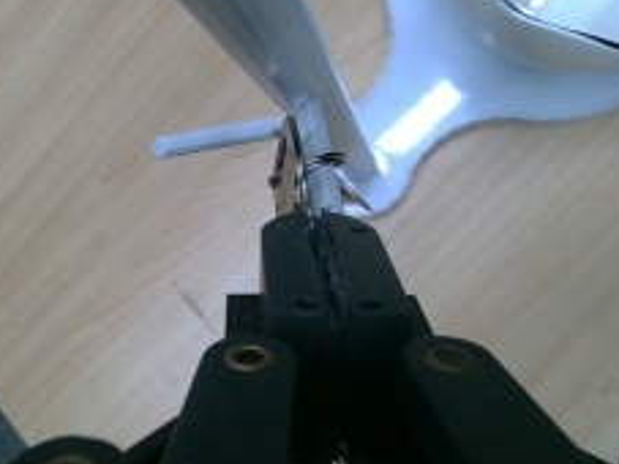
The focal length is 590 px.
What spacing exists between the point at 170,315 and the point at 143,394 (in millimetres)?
52

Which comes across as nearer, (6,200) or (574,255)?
(574,255)

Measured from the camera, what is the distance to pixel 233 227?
0.353 m

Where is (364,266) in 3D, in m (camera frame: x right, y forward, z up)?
(0.008, 0.094, -0.005)

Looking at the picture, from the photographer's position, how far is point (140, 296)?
36.0cm

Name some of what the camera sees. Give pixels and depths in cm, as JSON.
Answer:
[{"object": "upright post", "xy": [249, 6], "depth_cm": 9.4}, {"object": "thin side peg", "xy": [214, 143], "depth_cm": 19.4}]

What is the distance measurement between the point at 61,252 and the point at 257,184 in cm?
13.8

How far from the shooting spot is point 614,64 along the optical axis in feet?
0.866

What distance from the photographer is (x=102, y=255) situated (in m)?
0.366

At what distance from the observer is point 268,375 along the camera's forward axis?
2.78 inches

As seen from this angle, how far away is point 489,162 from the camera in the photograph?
13.02 inches

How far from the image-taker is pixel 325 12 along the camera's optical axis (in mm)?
349

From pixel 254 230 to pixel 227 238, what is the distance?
0.018 meters

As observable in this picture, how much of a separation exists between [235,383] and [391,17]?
301 millimetres

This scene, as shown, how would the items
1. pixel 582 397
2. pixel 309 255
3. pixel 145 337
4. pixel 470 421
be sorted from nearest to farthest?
pixel 470 421
pixel 309 255
pixel 582 397
pixel 145 337

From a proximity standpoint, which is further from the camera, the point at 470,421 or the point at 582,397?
the point at 582,397

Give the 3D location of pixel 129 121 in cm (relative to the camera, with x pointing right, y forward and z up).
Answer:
(-11.5, 36.7, 7.1)

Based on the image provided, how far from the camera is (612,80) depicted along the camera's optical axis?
31.1 cm
